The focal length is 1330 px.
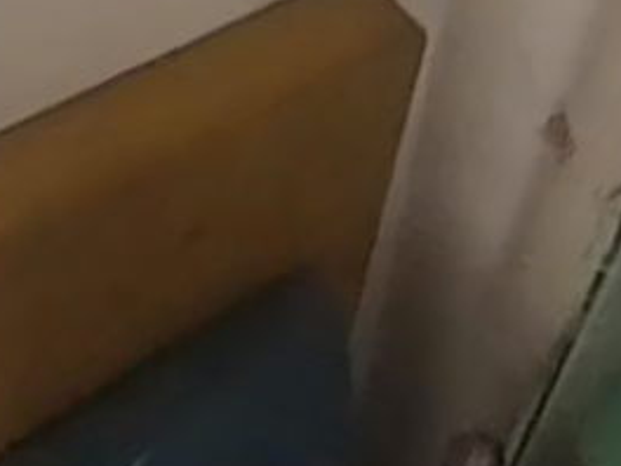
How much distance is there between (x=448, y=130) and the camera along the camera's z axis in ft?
3.749

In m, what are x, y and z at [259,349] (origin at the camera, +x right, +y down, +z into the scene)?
(-0.040, 0.090, 1.039)

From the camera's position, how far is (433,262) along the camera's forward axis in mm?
1298

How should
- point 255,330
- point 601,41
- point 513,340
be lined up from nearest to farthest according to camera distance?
1. point 601,41
2. point 255,330
3. point 513,340

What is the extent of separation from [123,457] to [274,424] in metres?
0.174

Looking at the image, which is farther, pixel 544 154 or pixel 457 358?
pixel 457 358

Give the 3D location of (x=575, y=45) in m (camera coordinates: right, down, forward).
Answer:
(0.179, -0.128, 0.932)

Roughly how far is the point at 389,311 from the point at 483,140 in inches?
12.71

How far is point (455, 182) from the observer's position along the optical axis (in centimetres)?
118.0

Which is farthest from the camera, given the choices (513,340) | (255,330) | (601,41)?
(513,340)

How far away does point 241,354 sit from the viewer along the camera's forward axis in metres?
1.024

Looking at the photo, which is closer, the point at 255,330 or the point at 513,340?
the point at 255,330

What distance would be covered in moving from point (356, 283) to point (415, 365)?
0.314 metres

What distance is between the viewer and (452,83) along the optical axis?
109.4cm

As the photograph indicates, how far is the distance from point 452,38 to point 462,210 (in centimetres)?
19.8

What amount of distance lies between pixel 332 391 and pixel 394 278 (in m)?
0.207

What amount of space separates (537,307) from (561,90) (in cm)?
24.6

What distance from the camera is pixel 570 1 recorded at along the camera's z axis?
0.903 m

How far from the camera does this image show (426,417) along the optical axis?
4.510 feet

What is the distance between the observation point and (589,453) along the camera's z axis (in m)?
1.044

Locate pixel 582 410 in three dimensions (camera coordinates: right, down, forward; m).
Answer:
(0.204, 0.134, 1.046)

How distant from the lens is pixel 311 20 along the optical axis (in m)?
0.838
